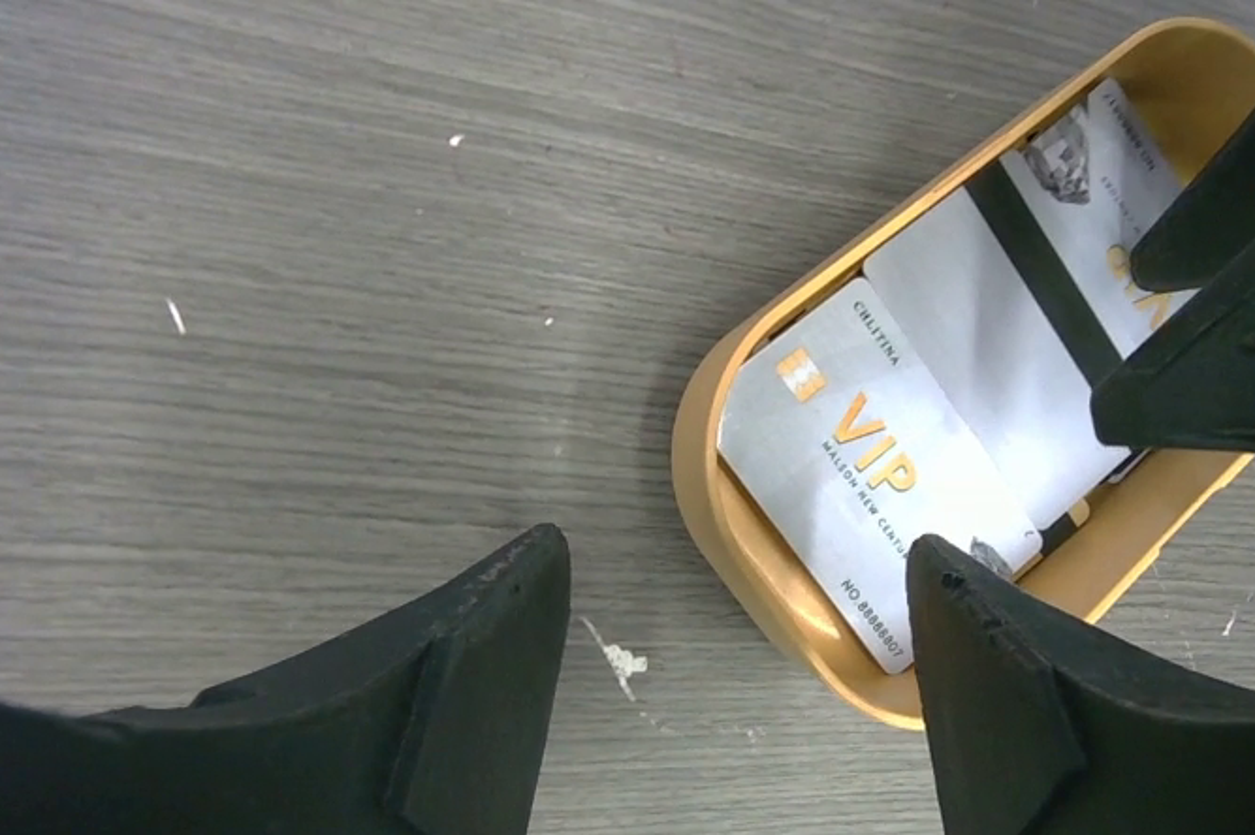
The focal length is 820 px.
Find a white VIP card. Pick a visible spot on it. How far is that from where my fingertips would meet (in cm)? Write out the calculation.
Where the fingertips would meet: pixel (735, 554), depth: about 14.9 cm
White VIP card: pixel (857, 459), depth: about 19.7 cm
Forward = object depth - fingertip depth = 19.7 - 14.9 = 4.8 cm
Right of the fingertips: about 2.9 cm
Down from the fingertips: about -1.7 cm
Total distance = sqrt(forward^2 + right^2 + down^2) = sqrt(4.8^2 + 2.9^2 + (-1.7)^2) = 5.9 cm
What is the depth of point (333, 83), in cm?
17.6
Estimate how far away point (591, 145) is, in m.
0.193
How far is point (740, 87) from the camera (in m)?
0.205
